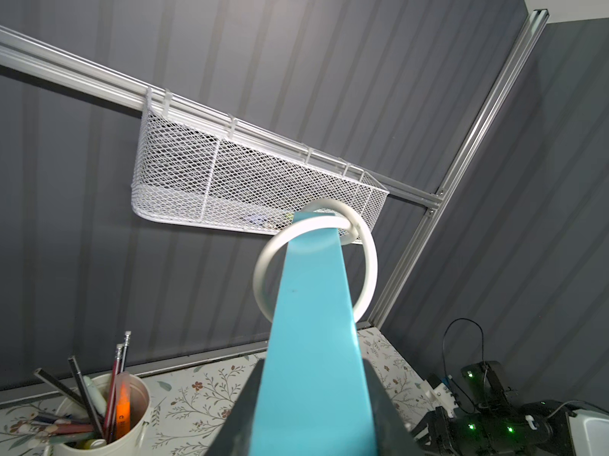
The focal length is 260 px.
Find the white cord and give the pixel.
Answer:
(370, 268)

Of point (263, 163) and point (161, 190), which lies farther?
point (263, 163)

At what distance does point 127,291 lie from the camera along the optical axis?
44.3 centimetres

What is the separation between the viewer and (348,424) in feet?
0.200

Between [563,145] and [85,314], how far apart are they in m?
1.017

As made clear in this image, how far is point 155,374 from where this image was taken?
49.3 centimetres

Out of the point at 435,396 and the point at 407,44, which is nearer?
the point at 407,44

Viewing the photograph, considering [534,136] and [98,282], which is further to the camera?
[534,136]

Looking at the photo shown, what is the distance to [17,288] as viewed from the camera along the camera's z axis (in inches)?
14.39

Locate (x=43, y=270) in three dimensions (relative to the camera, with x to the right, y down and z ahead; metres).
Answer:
(-0.367, 0.056, 0.370)

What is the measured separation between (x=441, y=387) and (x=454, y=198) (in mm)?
486

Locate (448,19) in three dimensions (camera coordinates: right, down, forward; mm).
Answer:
(294, -397, 511)

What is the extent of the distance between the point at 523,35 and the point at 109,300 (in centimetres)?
107.5

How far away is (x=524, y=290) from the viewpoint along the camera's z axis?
0.606m

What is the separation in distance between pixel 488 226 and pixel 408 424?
1.681 ft

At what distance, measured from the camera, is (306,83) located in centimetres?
42.8

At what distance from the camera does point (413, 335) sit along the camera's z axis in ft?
2.696

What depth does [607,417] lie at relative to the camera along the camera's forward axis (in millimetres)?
326
